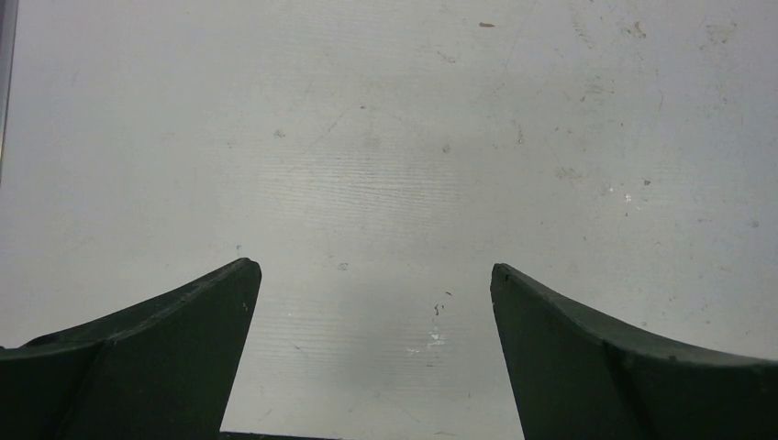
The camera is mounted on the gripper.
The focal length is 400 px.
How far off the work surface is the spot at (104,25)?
About 0.000 m
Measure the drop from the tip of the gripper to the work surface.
About 0.172 m
